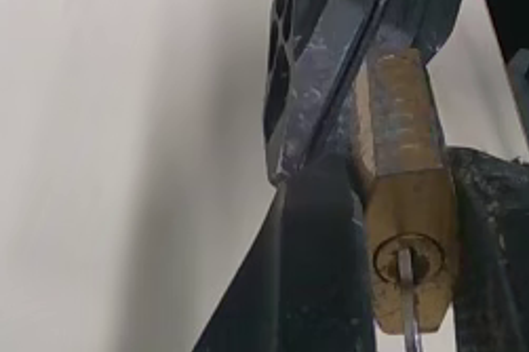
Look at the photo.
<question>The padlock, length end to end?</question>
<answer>3.6 centimetres</answer>
